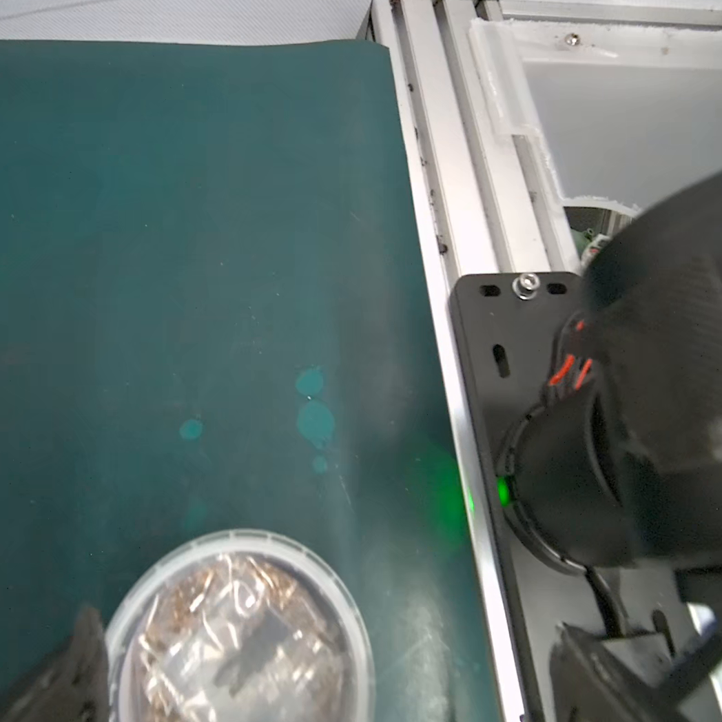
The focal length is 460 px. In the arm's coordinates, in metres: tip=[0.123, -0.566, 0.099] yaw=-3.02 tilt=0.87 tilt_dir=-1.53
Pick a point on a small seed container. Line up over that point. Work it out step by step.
Small seed container: at (242, 677)
Spot straight below the gripper: (322, 641)
Gap right in the image ≈ -0.020 m
Gap up in the image ≈ -0.008 m
Image right, in the arm's axes = (cos(yaw), sin(yaw)) = (cos(-3.02), sin(-3.02)) = (-0.993, -0.121)
Image up, in the arm's axes = (-sin(yaw), cos(yaw)) = (0.121, -0.993)
Move = gap right × image right + gap up × image up = -0.020 × (-0.993, -0.121) + (-0.008) × (0.121, -0.993) = (0.019, 0.010) m
Target = tip + move = (0.123, -0.566) + (0.019, 0.010) = (0.142, -0.556) m
Distance to move = √(0.019² + 0.010²) = 0.021 m
Lined up before moving (within 0.02 m)? 0.021 ≥ 0.02, so no
